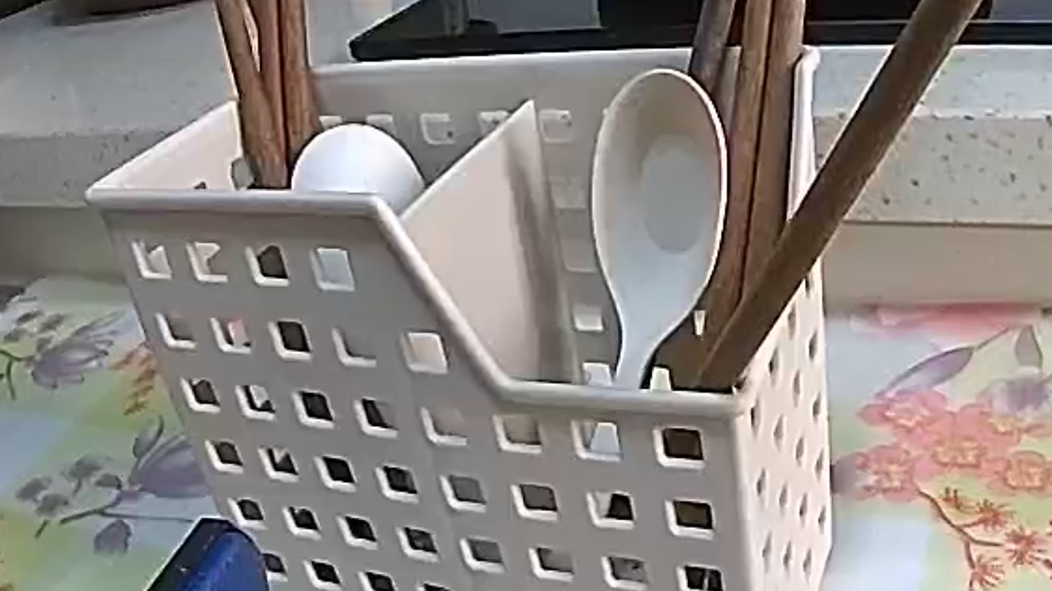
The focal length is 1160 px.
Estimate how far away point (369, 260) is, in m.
0.22
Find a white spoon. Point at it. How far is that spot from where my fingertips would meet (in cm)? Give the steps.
Where the fingertips would meet: pixel (693, 548), depth ≈ 12.9 cm
White spoon: pixel (660, 154), depth ≈ 25.5 cm
Ahead = object depth − fingertip depth = 25.5 − 12.9 = 12.6 cm
Right of the fingertips ≈ -0.6 cm
Down from the fingertips ≈ -5.3 cm
Straight-line distance = √(ahead² + right² + down²) = √(12.6² + (-0.6)² + (-5.3)²) = 13.7 cm
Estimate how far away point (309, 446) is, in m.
0.25
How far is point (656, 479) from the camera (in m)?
0.22
